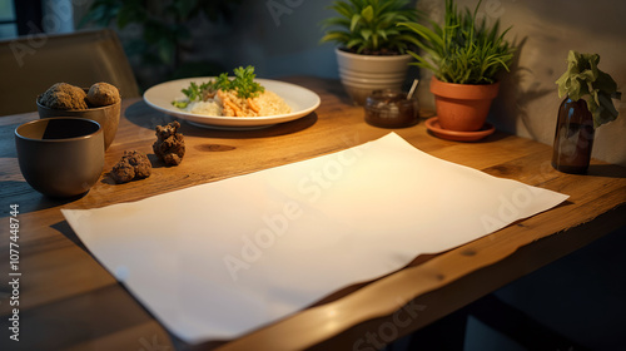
The longest side of the white plate at pixel (279, 88) is approximately 0.3 m.
Of the leafy sprig in vase at pixel (581, 110) and the white paper placemat, the one sitting further away is the leafy sprig in vase.
The bigger of the two, the rice dish or the plate of food at pixel (232, 100), is the plate of food.
